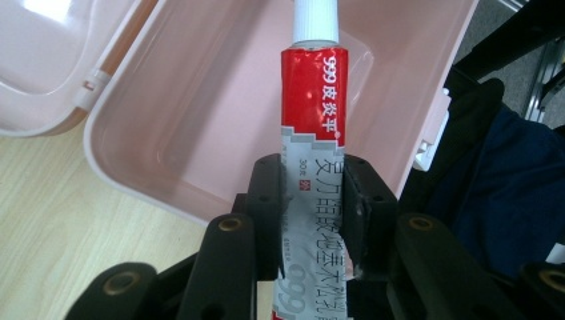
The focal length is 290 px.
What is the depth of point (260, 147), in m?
0.28
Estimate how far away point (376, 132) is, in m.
0.23
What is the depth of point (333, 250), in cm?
9.5
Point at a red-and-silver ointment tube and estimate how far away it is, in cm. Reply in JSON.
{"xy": [308, 298], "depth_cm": 9.6}
